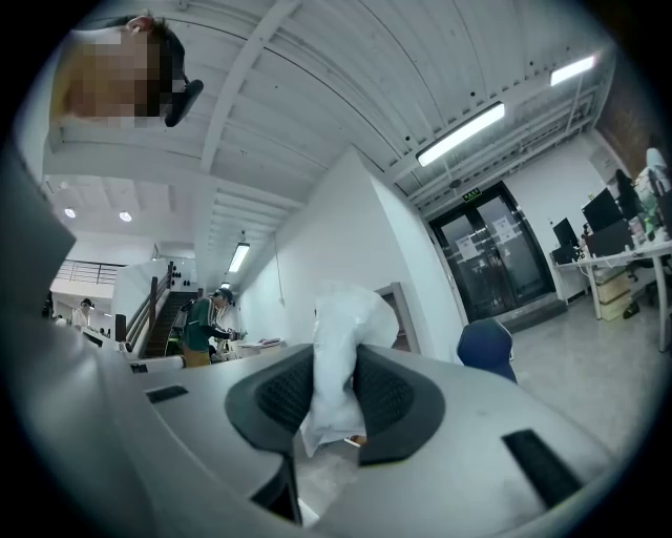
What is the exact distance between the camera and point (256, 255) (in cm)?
346.4

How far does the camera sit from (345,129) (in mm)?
1388

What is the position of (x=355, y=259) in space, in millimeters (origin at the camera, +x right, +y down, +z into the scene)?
(161, -38, 1405)

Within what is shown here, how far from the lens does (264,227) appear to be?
2.629 m

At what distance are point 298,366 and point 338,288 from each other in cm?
5.8

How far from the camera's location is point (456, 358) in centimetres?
112.0

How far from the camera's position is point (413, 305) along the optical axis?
1.001m

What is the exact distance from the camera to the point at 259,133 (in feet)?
3.949

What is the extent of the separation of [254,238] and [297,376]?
10.559 ft

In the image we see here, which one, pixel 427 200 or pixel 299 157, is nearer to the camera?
pixel 299 157

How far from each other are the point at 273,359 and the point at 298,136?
6.260 feet

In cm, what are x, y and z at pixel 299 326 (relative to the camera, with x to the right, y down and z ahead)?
(-50.7, 84.8, 200.2)

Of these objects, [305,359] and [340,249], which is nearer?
[305,359]

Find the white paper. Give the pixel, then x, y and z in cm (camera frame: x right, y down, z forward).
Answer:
[347, 315], at (0.6, 3.5, 10.1)

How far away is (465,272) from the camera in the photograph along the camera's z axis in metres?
2.788

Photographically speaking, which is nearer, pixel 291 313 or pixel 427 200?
pixel 291 313

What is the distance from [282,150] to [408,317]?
198.7 cm

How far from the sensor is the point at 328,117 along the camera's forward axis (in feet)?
4.012
